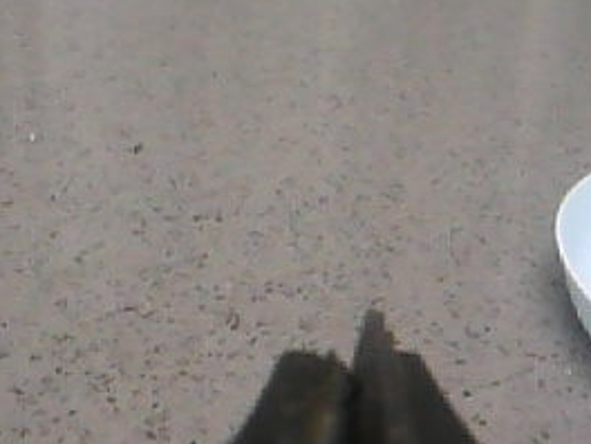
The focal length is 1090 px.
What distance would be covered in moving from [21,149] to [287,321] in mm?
141

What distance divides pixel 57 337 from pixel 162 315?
1.10 inches

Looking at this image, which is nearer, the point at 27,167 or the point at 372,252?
the point at 372,252

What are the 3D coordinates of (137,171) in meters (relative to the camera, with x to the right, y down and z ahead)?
(-0.054, -0.017, 0.376)

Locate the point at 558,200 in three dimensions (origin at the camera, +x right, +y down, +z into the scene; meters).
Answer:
(0.092, -0.007, 0.380)

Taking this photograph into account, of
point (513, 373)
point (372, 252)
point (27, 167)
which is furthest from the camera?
point (27, 167)

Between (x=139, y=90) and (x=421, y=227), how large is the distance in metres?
0.15

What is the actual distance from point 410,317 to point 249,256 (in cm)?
5.4

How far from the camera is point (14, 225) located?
336mm

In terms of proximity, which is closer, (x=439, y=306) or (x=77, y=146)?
(x=439, y=306)

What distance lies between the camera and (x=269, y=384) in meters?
0.12

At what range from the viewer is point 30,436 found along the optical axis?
247 millimetres

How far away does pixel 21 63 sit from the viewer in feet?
1.53

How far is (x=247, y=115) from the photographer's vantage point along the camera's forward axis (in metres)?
0.43

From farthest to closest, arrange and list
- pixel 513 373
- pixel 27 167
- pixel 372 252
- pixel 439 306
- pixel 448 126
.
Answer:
1. pixel 448 126
2. pixel 27 167
3. pixel 372 252
4. pixel 439 306
5. pixel 513 373

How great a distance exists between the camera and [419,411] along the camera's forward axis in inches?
4.06

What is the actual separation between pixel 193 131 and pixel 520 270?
0.14 metres

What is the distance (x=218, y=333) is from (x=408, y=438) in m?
0.19

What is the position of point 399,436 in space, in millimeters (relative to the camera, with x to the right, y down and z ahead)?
(9, 19, 98)

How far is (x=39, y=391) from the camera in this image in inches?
10.29

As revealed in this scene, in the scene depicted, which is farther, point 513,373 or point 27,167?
point 27,167

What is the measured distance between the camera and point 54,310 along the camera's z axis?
0.965ft

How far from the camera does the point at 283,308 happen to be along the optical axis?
0.30 meters
